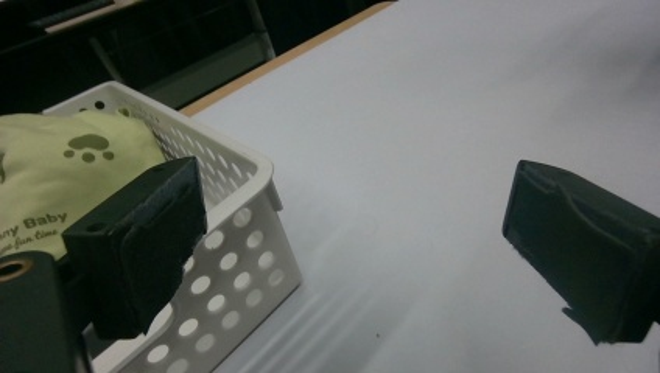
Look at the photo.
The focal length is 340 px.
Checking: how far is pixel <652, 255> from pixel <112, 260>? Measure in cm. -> 9.4 cm
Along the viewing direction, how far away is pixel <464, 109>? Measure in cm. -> 28.8 cm
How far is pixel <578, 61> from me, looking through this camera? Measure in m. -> 0.302 m
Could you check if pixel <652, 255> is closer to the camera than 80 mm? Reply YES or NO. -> YES
